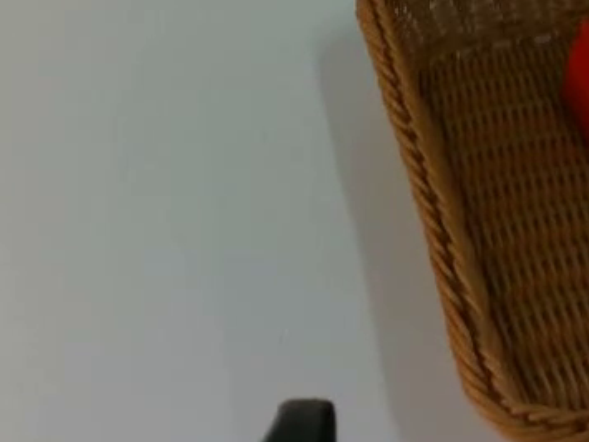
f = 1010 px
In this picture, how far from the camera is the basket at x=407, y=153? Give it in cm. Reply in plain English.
In camera coordinates, the basket at x=407, y=153 has a depth of 44.5 cm.

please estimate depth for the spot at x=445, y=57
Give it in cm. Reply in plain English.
The range from the camera to the spot at x=445, y=57 is 55.7 cm.

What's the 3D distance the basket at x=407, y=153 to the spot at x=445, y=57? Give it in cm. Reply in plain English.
Between the basket at x=407, y=153 and the spot at x=445, y=57, the distance is 13.2 cm.

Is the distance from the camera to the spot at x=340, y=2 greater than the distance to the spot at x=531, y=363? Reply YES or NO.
YES

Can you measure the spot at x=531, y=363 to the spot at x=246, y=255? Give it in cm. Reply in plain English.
Taking depth into account, the spot at x=531, y=363 and the spot at x=246, y=255 are 14.9 cm apart.

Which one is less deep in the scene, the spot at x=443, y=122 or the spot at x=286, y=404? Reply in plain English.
Looking at the spot at x=443, y=122 and the spot at x=286, y=404, what sits nearer the lens is the spot at x=286, y=404.

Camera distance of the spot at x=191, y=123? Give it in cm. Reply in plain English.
From the viewpoint of this photo, the spot at x=191, y=123 is 56.3 cm away.

